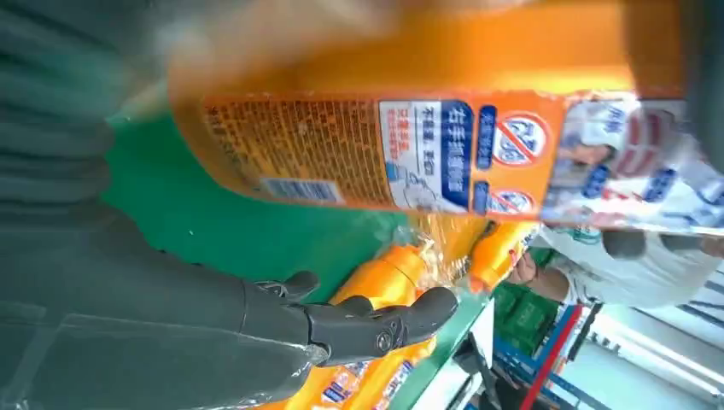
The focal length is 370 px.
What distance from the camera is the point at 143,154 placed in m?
0.205

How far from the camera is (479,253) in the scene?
61.3 cm

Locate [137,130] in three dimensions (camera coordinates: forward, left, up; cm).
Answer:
(19.8, 12.2, 4.2)

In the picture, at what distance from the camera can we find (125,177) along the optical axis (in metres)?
0.203

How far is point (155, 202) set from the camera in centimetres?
21.9

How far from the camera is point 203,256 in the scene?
255 mm

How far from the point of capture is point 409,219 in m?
0.442

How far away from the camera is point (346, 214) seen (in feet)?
1.157

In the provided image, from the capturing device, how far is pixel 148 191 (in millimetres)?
214

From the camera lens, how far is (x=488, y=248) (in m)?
0.604

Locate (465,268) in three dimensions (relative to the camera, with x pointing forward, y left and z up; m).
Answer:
(0.634, -0.178, -0.104)
